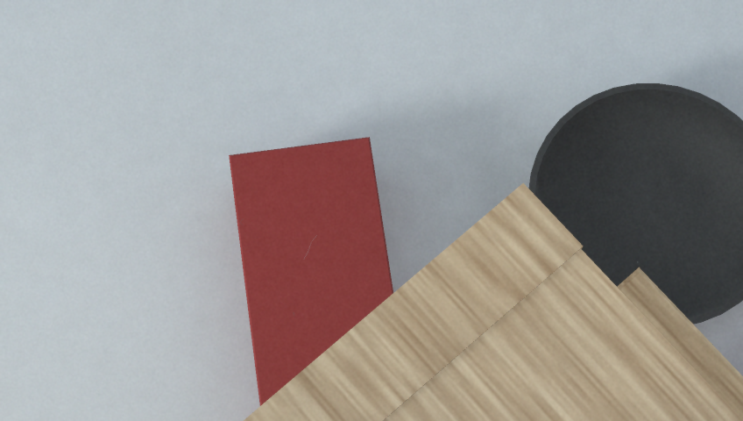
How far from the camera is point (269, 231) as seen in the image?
2.207ft

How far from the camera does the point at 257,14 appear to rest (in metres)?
0.747

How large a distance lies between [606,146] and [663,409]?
45.1 cm

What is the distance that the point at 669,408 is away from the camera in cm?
28.0

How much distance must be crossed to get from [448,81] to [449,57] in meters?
0.012

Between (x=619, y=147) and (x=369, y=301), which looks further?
(x=619, y=147)

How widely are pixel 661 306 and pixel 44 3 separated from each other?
504 millimetres

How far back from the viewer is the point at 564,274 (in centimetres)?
28.7

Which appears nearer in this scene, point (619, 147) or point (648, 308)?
point (648, 308)

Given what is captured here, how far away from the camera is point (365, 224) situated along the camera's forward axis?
0.675 m

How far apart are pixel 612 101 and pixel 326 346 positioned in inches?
6.90

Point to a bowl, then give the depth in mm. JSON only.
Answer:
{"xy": [652, 190], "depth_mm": 720}

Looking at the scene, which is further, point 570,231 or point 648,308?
point 570,231

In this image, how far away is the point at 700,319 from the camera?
678mm

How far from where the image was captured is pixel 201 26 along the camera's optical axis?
0.745 meters

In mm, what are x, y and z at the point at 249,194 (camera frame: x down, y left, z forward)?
(-7, 53, 678)

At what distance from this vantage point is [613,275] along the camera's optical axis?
70.7cm

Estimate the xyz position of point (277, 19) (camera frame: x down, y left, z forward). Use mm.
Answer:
(-91, 45, 747)
